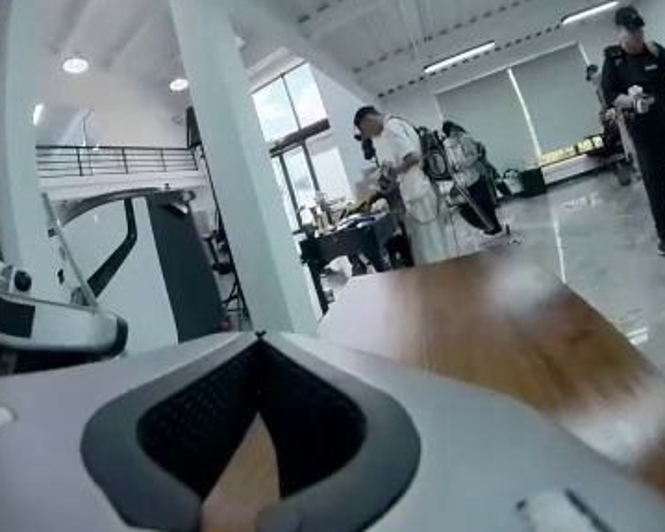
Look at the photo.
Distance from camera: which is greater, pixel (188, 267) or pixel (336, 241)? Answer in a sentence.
Looking at pixel (188, 267) and pixel (336, 241), the one further back is pixel (336, 241).
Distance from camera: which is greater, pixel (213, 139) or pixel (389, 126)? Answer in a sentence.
Looking at pixel (213, 139) and pixel (389, 126), the one further back is pixel (389, 126).
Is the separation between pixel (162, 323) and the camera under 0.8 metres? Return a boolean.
False
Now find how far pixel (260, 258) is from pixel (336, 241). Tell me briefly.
The 3D distance between pixel (336, 241) and pixel (260, 258) comes to 0.57 metres.
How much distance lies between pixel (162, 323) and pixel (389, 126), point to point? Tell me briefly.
From pixel (162, 323) to pixel (389, 126) it is 1.89 metres.
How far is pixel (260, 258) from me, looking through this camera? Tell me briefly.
The picture puts pixel (260, 258) at a depth of 1.23 metres.
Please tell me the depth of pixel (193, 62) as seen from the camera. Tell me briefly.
Along the camera's viewing axis, pixel (193, 62) is 1.02 metres out.
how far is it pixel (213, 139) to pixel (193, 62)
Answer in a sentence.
The segment joining pixel (213, 139) and pixel (193, 62) has a length of 0.45 metres.
